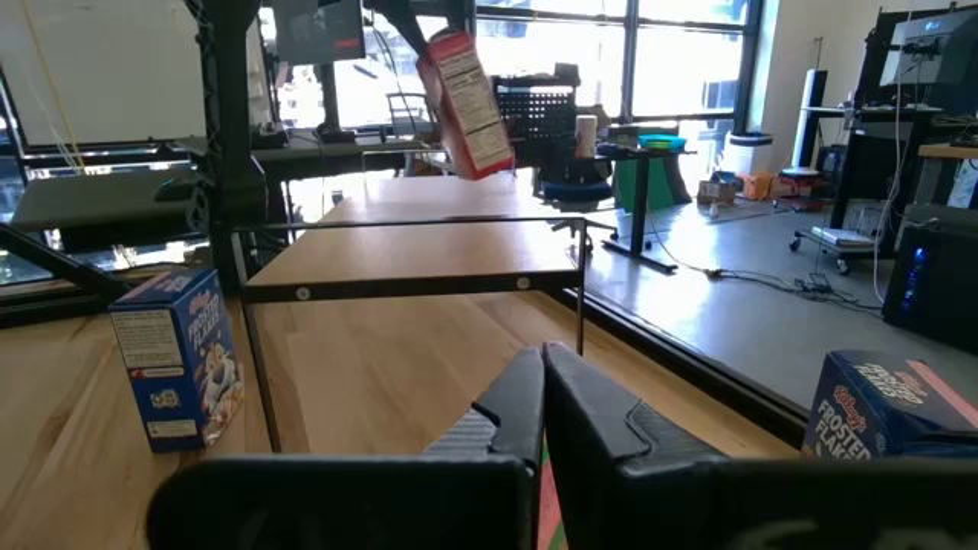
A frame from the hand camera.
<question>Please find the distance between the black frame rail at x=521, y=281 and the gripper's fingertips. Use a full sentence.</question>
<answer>Measured at the fingertips, my distance to the black frame rail at x=521, y=281 is 184mm.</answer>
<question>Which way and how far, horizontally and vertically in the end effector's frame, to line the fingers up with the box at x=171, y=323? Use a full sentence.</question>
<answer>In the tool frame, pointing the fingers straight at the box at x=171, y=323 calls for a shift of 232mm to the left and 91mm down.</answer>
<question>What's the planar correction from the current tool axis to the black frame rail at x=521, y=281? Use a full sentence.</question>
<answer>Aligning the claw with the black frame rail at x=521, y=281 in the gripper's own frame takes 3mm to the right and 50mm down.</answer>
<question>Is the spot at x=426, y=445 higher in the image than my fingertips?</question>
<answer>No.</answer>
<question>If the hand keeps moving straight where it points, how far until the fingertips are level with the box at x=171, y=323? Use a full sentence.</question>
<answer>The fingertips would draw level with the box at x=171, y=323 after a forward move of 205mm.</answer>
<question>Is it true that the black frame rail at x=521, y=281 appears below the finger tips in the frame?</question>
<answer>No.</answer>
